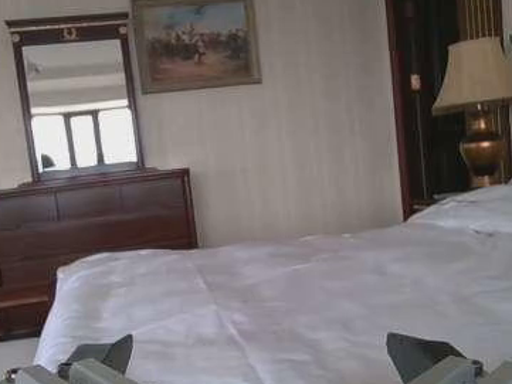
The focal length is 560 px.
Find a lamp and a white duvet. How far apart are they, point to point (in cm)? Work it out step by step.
Lamp: at (481, 82), depth ≈ 255.1 cm
White duvet: at (504, 272), depth ≈ 103.3 cm
Gap in the image plane ≈ 96.2 cm
Depth gap = 255.1 - 103.3 = 151.8 cm
Distance = √(gap in the image plane² + depth gap²) = √(96.2² + 151.8²) = 179.7 cm
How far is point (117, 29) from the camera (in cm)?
352.1
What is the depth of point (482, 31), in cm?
291.4
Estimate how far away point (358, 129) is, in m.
3.950
